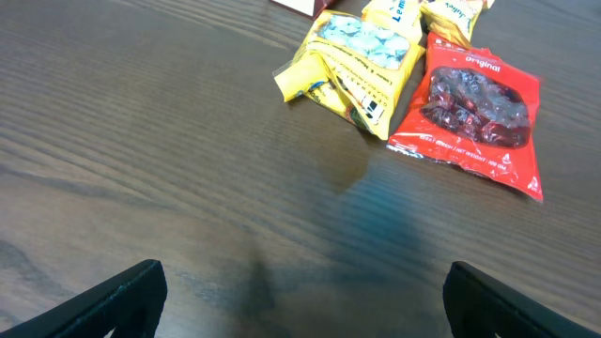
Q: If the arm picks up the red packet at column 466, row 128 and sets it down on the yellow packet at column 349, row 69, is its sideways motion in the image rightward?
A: no
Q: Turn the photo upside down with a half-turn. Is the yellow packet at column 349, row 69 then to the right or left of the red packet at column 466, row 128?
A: right
